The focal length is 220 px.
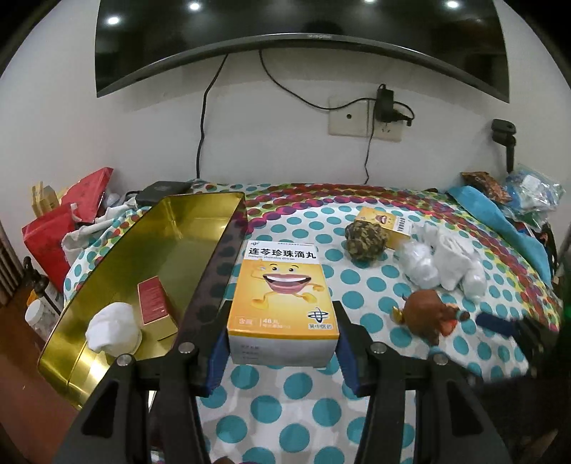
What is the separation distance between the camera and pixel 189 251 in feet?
0.994

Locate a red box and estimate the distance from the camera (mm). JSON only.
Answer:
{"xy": [153, 303], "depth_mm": 182}

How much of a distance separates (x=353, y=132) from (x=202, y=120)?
1.086 feet

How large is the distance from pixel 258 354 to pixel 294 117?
0.452 metres

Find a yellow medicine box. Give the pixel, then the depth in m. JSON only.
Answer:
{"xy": [284, 296], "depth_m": 0.113}

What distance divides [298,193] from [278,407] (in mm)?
390

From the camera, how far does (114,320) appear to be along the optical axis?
148mm

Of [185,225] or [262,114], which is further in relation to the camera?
[262,114]

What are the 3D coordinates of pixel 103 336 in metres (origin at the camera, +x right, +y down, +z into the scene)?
(-0.158, 0.079, 0.133)

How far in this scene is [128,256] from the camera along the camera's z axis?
256 mm

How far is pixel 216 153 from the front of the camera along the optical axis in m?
0.465

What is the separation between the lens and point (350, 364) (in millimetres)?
75

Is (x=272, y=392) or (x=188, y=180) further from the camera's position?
(x=188, y=180)

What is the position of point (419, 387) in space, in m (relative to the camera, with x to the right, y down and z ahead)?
(0.054, 0.056, 0.061)

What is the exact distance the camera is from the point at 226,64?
33.4cm

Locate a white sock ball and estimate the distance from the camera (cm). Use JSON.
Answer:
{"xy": [114, 330], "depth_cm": 14.2}

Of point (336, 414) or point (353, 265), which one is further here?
point (353, 265)

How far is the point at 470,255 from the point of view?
0.190 meters

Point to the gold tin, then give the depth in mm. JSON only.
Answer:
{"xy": [150, 257], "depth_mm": 294}

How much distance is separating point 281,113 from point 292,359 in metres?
0.456

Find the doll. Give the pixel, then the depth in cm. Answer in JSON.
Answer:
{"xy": [428, 314], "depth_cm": 16.4}

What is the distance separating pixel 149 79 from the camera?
0.337 meters
